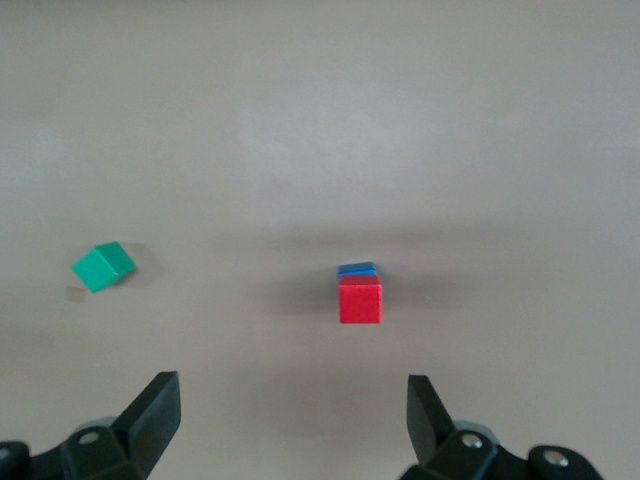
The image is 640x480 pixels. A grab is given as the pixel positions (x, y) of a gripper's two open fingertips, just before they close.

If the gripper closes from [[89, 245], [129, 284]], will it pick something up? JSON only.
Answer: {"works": true}

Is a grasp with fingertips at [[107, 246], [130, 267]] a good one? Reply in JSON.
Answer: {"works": false, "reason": "too_narrow"}

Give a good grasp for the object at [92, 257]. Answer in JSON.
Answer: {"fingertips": [[92, 244], [124, 287]]}

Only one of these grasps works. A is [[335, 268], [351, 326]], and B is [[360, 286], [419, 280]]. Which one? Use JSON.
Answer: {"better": "A", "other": "finger_hits_object"}

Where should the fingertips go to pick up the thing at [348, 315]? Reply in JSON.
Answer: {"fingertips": [[331, 295], [388, 292]]}

